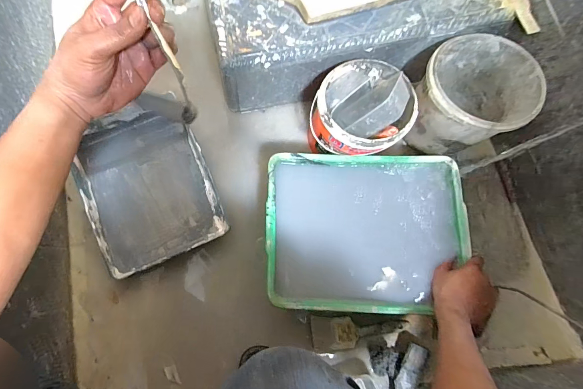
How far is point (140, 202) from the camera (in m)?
0.71
